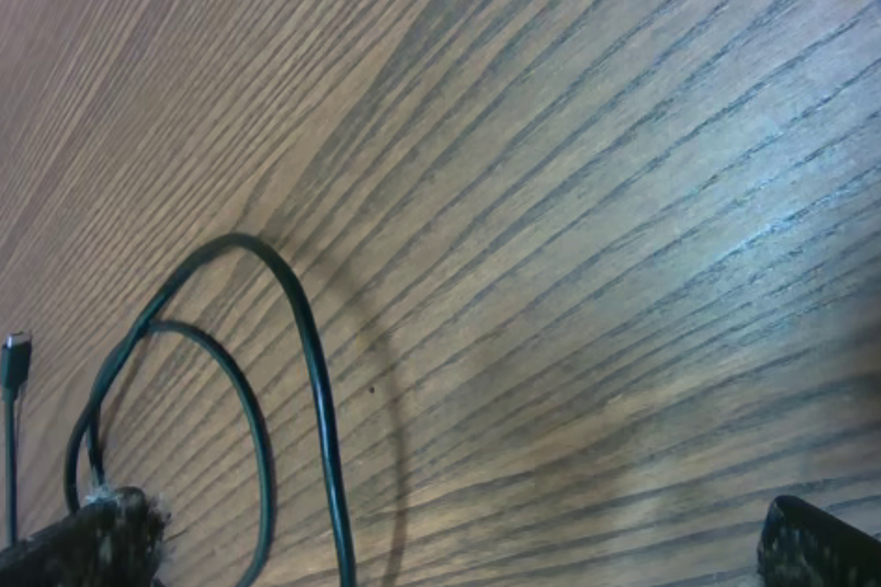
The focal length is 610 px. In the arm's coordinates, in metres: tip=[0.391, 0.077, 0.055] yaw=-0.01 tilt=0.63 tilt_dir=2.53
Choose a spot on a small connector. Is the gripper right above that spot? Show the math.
Small connector: pixel (17, 349)
Spot straight below the gripper: (604, 425)
Gap right in the image ~ -0.313 m
Gap up in the image ~ -0.008 m, after correcting for the viewing angle (in raw pixels, the point is above the landing spot)
Image right, in the arm's axes = (cos(yaw), sin(yaw)) = (cos(-0.01), sin(-0.01)) = (1.000, -0.010)
Image up, in the arm's axes = (-sin(yaw), cos(yaw)) = (0.010, 1.000)
Move = gap right * image right + gap up * image up = -0.313 * (1.000, -0.010) + (-0.008) * (0.010, 1.000) = (-0.313, -0.005) m
Goal = tip + move = (0.391, 0.077) + (-0.313, -0.005) = (0.078, 0.072) m
Distance to move = sqrt((-0.313)**2 + (-0.005)**2) = 0.313 m
Lined up (within 0.02 m)? 0.313 >= 0.02, so no
